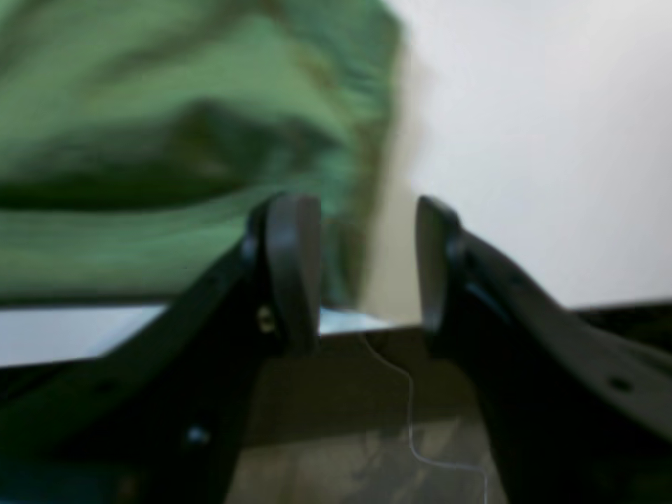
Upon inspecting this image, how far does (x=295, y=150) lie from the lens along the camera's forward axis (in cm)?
14.0

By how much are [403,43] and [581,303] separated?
0.142 metres

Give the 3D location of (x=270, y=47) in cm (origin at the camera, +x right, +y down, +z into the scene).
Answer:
(-2.4, -7.5, 14.3)

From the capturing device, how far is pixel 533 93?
6.42 inches

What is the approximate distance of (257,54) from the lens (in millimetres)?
141

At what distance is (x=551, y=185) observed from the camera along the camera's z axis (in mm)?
167

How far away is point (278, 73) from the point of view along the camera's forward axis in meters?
0.139

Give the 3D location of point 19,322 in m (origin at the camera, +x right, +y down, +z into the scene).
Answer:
(-0.109, 0.024, 0.141)

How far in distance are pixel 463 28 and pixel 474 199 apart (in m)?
0.072

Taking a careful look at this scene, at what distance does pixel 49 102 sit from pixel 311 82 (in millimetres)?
86

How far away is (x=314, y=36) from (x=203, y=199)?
0.253ft

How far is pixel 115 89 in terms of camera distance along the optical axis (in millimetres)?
134

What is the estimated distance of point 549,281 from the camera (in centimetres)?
17.0

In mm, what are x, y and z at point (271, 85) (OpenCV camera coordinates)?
(-22, -58, 137)

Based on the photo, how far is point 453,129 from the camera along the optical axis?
16.1cm

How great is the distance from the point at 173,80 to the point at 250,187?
1.72 inches

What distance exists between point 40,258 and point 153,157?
52 mm

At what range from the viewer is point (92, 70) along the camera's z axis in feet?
0.438
